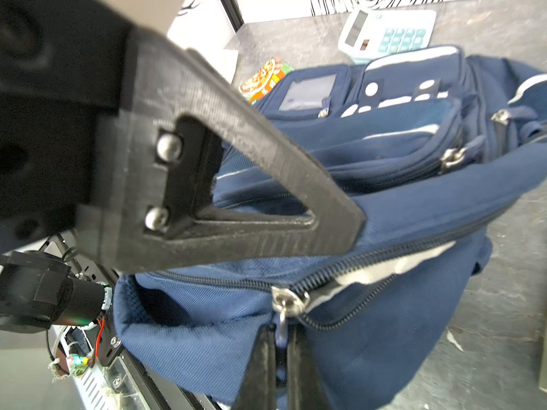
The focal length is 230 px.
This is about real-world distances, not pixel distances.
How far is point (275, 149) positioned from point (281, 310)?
0.165 feet

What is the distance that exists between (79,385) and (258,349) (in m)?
0.45

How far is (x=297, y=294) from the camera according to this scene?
0.260ft

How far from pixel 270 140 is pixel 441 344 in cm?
25.9

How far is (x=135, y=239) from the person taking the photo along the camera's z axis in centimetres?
7.0

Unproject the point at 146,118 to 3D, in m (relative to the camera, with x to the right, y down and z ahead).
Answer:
(-0.033, -0.021, 0.060)

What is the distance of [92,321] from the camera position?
36.9cm

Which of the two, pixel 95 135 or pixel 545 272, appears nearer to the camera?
pixel 95 135

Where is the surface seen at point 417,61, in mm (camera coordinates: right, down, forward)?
(146, -137, 227)

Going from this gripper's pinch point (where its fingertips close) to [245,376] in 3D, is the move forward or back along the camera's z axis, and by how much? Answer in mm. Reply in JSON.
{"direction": "back", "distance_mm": 30}

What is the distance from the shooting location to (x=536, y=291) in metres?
0.20

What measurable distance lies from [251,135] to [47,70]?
4.2cm

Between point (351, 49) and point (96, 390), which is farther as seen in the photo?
point (351, 49)

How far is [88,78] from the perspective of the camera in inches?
2.01

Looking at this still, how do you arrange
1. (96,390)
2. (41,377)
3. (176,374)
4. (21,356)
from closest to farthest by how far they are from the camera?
(176,374) < (96,390) < (41,377) < (21,356)

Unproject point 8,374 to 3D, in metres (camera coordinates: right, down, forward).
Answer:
(-0.473, 0.283, 0.421)

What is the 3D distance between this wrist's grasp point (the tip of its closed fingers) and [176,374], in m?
0.05

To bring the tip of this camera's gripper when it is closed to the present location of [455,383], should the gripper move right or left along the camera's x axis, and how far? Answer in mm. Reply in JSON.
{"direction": "right", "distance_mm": 160}

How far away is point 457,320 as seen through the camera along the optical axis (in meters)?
0.22

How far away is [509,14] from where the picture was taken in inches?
13.82

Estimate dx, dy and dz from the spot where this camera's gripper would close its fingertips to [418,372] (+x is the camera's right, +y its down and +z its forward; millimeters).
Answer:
(135, 97, 116)

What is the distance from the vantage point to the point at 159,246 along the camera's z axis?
72 mm

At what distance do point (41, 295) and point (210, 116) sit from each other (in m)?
0.39

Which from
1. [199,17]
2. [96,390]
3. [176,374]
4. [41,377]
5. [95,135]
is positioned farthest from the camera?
[199,17]

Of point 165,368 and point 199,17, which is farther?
point 199,17

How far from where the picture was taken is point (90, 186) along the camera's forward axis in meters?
0.07

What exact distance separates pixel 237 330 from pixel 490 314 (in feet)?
0.82
